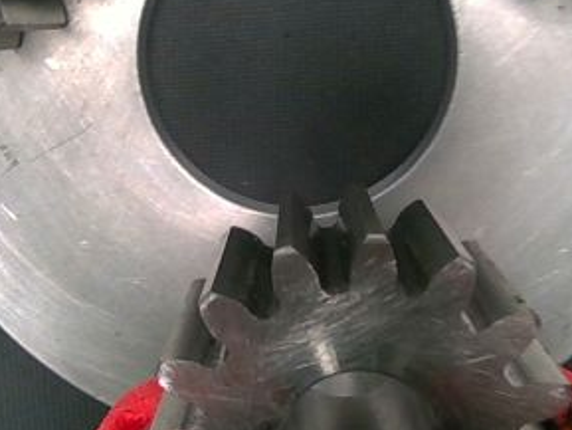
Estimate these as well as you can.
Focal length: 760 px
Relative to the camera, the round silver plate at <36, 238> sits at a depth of 12.9 centimetres.
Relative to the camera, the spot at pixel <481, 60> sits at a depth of 12.0 centimetres.
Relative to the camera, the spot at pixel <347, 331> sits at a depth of 7.2 centimetres.
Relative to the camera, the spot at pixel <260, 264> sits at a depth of 8.6 centimetres.
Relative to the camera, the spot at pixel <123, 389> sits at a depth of 13.6 centimetres.
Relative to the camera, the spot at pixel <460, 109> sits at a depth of 12.2 centimetres.
